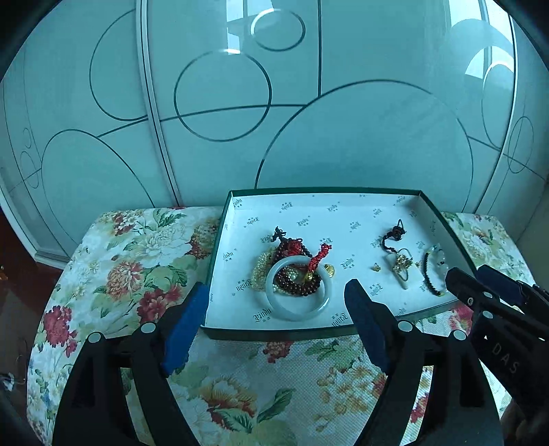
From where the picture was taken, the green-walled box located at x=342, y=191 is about 0.314 metres away.
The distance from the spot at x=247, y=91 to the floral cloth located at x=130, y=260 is 0.301 metres.
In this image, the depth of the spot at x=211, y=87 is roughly 0.245 metres.
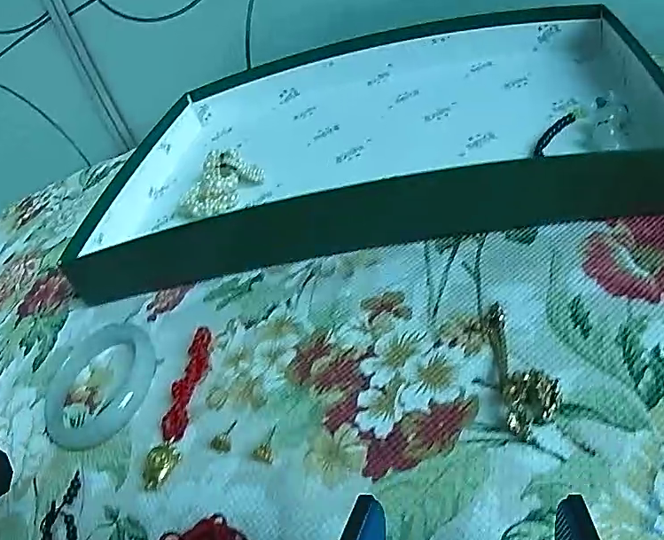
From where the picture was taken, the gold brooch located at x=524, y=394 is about 0.163 metres away.
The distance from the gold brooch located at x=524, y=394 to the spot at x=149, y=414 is 0.160 metres.
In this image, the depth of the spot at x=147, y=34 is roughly 0.459 metres.
